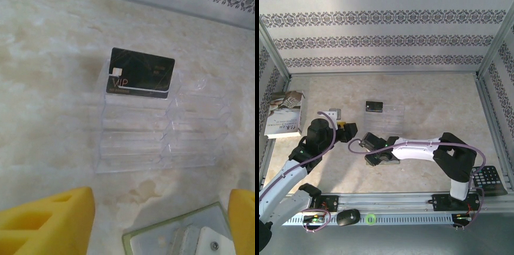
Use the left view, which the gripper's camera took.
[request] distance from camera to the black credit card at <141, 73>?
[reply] approx. 28.7 cm
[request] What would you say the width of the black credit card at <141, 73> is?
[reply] approx. 5.2 cm
